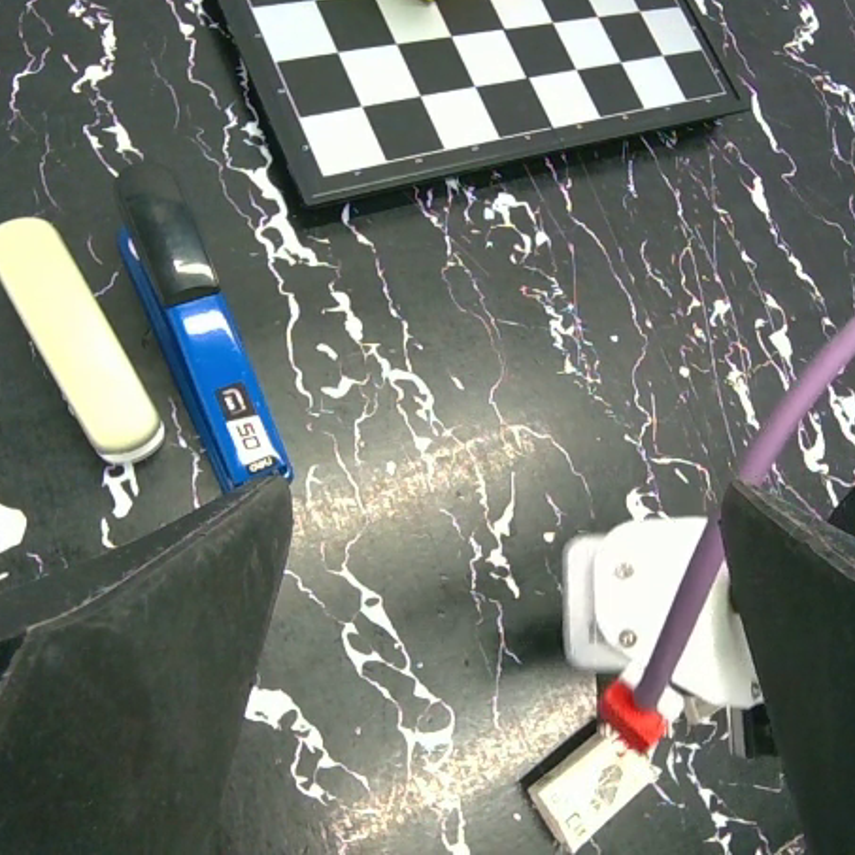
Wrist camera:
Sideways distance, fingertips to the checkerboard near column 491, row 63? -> It's 13 mm to the left.
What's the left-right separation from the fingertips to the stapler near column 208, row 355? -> It comes to 130 mm to the left.
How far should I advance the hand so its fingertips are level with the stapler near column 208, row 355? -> That'd be 137 mm.
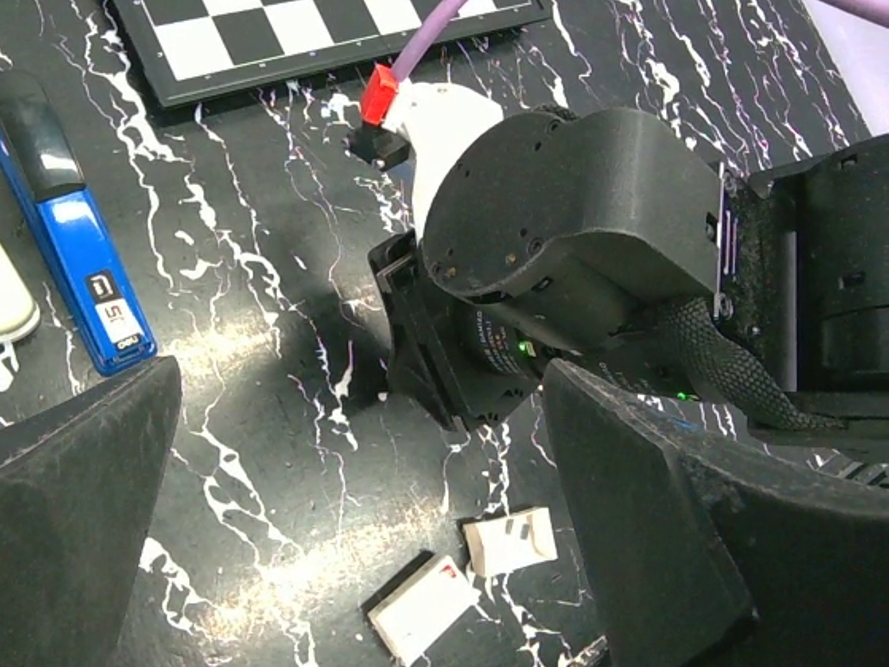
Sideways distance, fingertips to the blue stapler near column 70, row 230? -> It's 140 mm to the left.
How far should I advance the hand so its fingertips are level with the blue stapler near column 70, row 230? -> That'd be 132 mm.
